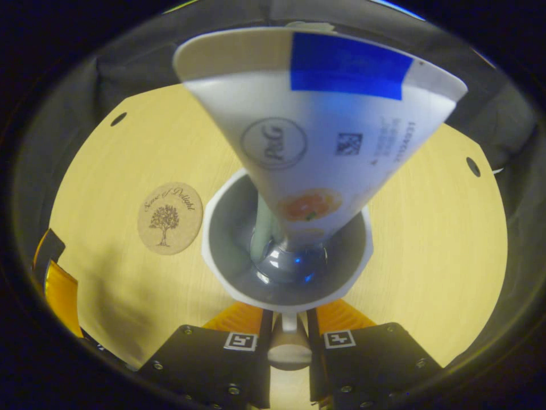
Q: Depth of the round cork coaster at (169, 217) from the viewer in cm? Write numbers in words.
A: eighteen centimetres
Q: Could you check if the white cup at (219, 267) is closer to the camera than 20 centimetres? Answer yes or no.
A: yes
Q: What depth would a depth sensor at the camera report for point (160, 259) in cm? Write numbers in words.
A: seventeen centimetres
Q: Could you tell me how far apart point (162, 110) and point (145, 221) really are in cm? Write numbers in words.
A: twenty-four centimetres
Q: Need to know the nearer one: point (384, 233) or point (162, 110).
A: point (384, 233)
